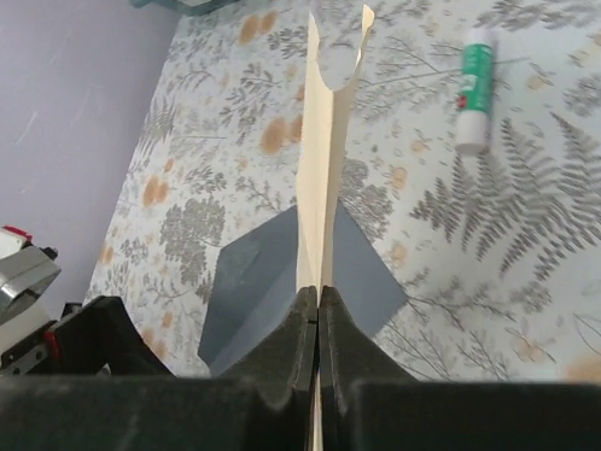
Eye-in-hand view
Tip to tip, the glue stick measures about 8.4 cm.
Measured across, the glue stick comes to 2.0 cm.
